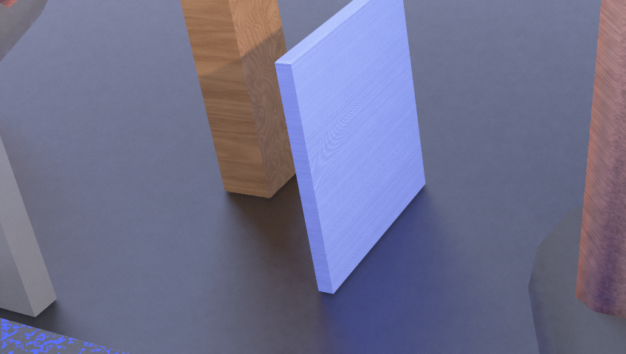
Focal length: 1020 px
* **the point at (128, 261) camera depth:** 2.29 m.
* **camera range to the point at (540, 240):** 2.11 m.
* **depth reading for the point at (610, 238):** 0.34 m.
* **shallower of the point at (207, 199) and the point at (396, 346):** The point at (396, 346).
